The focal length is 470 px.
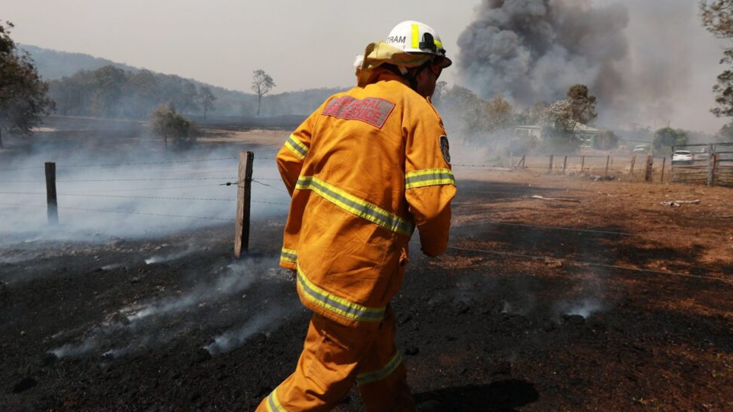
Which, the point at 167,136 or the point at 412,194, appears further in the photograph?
the point at 167,136

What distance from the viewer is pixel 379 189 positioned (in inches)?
81.1

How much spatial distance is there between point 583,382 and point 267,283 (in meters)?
3.77

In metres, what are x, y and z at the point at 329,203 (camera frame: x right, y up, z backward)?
(-0.17, 0.01, -2.12)

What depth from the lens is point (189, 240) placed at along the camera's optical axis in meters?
8.56

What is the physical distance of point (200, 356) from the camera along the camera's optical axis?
3.79m

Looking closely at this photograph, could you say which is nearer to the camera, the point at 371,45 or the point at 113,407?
the point at 371,45

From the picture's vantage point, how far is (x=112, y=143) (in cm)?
4835

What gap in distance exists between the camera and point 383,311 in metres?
2.12

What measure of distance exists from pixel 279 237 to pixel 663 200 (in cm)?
1218

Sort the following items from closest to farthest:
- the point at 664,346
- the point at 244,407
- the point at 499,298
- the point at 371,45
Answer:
the point at 371,45 < the point at 244,407 < the point at 664,346 < the point at 499,298

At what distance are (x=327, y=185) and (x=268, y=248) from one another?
5.83 meters

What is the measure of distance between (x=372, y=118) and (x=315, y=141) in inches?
12.9

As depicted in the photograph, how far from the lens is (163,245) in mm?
8059

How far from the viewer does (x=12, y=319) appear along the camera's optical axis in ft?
15.5

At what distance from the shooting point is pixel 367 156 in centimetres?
207

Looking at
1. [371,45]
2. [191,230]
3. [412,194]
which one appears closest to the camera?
[412,194]

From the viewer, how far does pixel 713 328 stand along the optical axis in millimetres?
4349

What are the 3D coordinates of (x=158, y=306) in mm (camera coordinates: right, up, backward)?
(-2290, -1109, -5063)

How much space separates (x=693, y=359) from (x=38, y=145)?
56379 mm

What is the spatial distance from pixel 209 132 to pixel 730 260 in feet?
205

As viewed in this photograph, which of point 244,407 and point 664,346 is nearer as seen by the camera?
point 244,407

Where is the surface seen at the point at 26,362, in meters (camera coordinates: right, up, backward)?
(-2.83, -1.31, -3.80)
